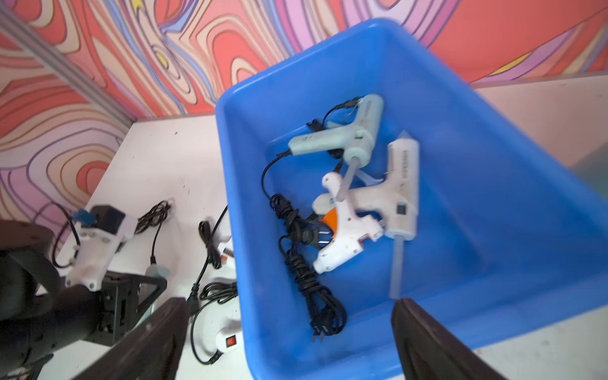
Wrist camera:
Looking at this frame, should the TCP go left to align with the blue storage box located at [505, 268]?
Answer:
no
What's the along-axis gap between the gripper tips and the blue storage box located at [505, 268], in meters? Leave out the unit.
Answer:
0.121
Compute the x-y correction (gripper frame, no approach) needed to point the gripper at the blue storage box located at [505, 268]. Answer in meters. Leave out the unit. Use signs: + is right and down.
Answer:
(0.243, 0.098)
